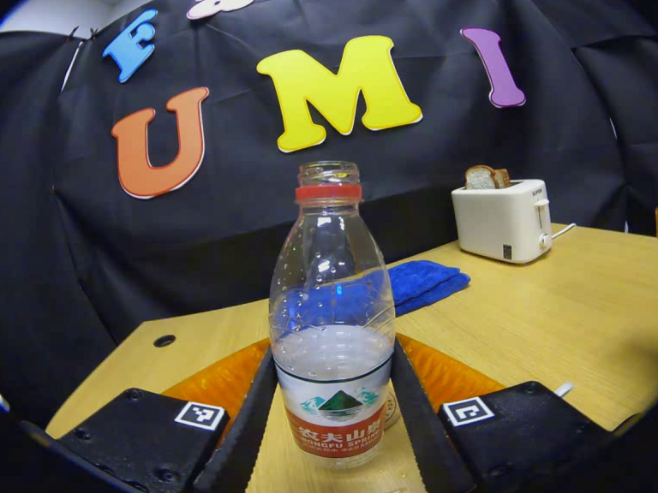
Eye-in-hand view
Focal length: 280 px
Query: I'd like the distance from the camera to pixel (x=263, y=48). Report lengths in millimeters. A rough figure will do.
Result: 486
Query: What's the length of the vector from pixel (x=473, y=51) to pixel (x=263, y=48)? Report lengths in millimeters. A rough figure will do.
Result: 562
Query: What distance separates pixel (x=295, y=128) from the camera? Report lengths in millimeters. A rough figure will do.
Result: 532
